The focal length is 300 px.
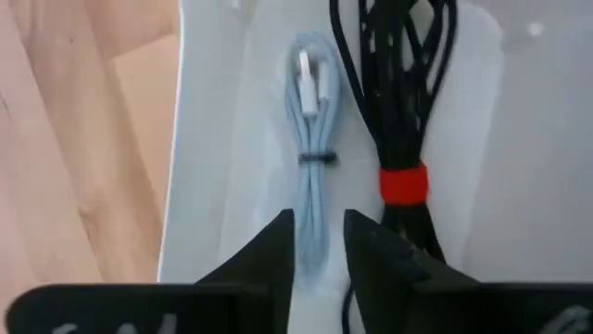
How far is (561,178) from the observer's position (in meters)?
0.144

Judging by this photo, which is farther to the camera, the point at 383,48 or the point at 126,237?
the point at 126,237

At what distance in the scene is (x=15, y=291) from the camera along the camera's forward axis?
191 millimetres

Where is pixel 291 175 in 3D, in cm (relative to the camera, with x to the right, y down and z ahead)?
(-0.1, 0.4, 15.8)

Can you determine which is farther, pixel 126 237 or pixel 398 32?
pixel 126 237

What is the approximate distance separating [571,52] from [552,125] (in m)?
0.034

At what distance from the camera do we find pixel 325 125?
140 mm

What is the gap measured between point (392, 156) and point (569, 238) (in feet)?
0.330

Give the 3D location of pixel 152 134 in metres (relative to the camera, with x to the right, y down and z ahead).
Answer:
(-0.080, -0.020, 0.170)

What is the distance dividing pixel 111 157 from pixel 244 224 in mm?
88

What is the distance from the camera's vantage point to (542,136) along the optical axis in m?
0.143

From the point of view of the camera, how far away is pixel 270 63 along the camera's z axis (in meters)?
0.155

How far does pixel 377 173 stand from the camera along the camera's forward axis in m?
0.151

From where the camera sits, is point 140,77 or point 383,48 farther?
point 140,77

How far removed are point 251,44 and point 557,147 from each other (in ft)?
0.522

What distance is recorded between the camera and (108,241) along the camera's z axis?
7.05 inches

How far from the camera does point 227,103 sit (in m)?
0.160
